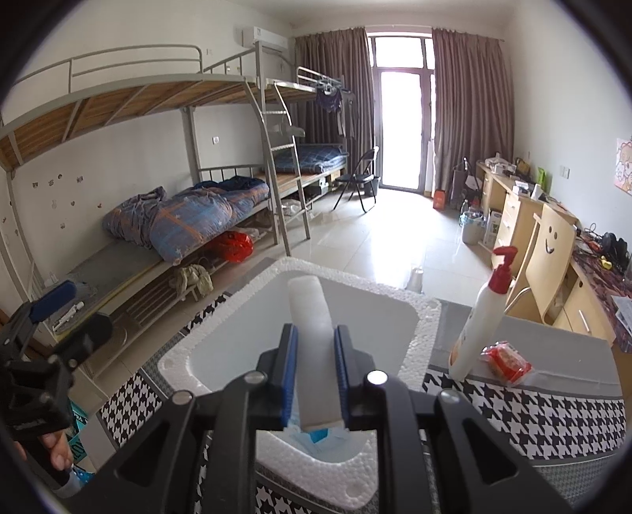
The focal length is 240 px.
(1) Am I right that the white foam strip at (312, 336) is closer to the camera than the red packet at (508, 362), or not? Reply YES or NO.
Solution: YES.
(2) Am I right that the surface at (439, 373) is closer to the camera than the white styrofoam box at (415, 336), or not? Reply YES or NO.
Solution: NO.
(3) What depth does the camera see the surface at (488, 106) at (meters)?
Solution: 2.098 meters.
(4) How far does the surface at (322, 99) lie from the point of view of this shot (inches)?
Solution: 90.2 inches.
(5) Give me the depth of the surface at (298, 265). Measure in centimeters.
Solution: 25.1 centimeters.
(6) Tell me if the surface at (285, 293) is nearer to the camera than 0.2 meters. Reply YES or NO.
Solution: NO.
